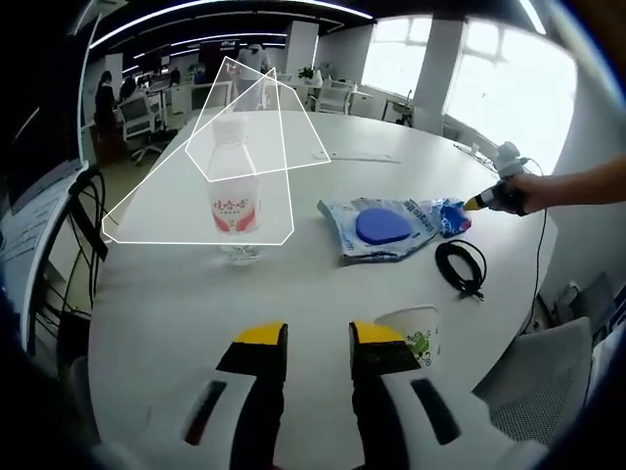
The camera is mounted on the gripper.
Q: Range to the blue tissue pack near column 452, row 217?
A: Roughly 39.8 cm
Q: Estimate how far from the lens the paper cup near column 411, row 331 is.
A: Roughly 15.6 cm
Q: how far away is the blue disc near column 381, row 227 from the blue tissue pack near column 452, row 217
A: Roughly 21.3 cm
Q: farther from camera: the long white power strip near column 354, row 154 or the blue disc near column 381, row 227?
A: The long white power strip
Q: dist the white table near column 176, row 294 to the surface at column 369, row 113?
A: Roughly 373.6 cm
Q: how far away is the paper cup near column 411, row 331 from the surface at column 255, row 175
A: Roughly 20.1 cm
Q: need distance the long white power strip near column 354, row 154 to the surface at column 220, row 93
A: Roughly 179.9 cm
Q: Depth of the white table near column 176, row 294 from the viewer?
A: Roughly 19.9 cm
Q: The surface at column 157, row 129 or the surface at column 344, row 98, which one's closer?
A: The surface at column 157, row 129
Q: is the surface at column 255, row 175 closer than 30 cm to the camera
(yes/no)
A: Yes
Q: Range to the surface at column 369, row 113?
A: Roughly 307.0 cm
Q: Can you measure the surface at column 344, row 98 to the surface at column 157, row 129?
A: Roughly 277.0 cm
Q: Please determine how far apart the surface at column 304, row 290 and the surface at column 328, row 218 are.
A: Roughly 11.5 cm
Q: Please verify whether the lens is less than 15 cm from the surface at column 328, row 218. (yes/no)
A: No
